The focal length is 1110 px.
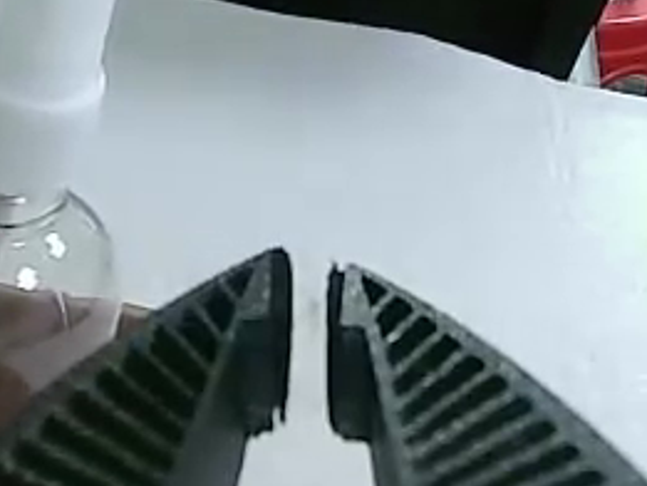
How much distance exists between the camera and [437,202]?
401 millimetres

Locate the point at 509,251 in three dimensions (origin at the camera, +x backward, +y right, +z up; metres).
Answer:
(-0.388, 0.064, -0.003)

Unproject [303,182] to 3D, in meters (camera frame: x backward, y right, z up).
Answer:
(-0.392, -0.007, 0.021)

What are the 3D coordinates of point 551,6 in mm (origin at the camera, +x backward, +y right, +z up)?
(-619, 129, 134)

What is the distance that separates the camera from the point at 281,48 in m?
0.46

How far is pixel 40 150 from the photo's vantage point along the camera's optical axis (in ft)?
0.58

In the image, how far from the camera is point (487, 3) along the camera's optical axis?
0.63 metres

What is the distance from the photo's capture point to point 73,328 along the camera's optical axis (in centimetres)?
20.4

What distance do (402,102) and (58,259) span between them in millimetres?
270

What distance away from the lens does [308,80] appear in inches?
17.56

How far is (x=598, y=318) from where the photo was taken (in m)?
0.37

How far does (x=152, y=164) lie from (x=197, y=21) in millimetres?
104

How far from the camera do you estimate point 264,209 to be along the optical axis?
0.38 metres

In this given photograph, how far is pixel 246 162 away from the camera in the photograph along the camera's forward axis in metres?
0.39
